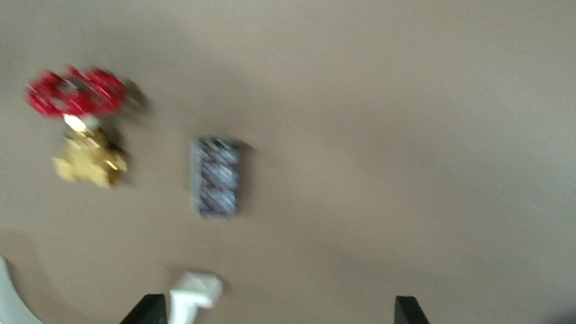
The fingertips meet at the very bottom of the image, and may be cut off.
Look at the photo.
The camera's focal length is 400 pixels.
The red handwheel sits 0.170 metres from the gripper's fingertips.
